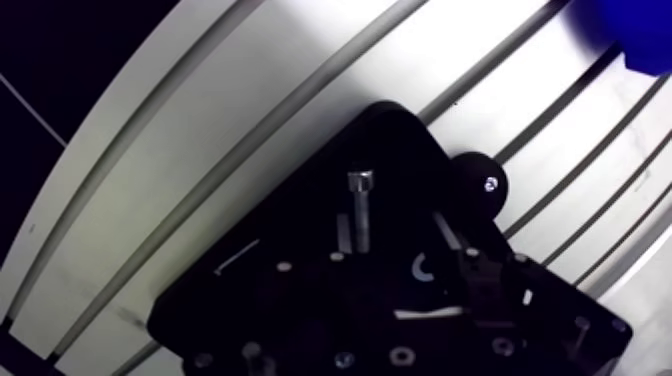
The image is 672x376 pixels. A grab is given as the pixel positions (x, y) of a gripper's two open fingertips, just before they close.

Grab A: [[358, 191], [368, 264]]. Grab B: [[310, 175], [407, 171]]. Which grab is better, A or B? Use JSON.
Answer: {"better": "B", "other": "misses"}

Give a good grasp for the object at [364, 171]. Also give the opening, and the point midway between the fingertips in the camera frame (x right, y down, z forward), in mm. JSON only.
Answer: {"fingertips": [[325, 178], [393, 175]], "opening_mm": 33, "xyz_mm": [19, -7, 185]}

